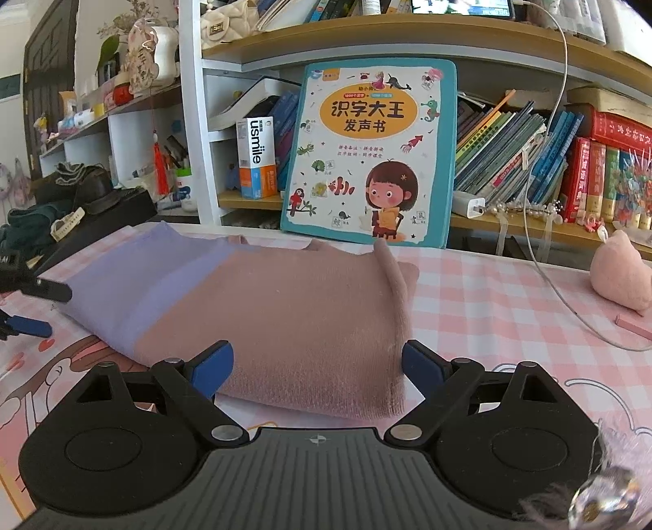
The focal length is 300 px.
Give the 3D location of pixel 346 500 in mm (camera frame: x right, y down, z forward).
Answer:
(5, 37, 39)

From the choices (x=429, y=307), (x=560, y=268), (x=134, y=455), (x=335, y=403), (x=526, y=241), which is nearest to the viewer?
(x=134, y=455)

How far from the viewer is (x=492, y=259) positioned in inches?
13.63

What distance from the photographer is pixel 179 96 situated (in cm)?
66.5

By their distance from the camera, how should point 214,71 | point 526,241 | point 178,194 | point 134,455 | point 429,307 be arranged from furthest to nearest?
point 178,194 > point 214,71 > point 526,241 > point 429,307 > point 134,455

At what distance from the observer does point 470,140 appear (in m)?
0.392

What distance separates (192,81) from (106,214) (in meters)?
0.333

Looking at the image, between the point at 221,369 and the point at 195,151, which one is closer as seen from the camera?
the point at 221,369

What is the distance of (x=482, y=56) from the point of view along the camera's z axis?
344 mm

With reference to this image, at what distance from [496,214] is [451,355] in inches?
10.82

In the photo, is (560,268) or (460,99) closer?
(560,268)

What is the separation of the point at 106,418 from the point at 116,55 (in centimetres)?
137.7

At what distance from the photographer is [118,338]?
22.1 cm

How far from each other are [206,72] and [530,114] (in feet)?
1.873

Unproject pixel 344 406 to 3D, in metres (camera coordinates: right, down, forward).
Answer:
(0.016, 0.077, 0.163)

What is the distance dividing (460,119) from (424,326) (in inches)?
13.46

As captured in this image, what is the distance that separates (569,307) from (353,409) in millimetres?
261

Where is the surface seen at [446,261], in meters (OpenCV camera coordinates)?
(0.156, -0.013, 0.342)

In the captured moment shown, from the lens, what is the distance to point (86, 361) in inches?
8.45

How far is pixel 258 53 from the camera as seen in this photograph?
0.445m

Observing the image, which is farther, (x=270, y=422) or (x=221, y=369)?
(x=270, y=422)

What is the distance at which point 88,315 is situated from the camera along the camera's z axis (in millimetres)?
249

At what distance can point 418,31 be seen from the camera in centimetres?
32.0
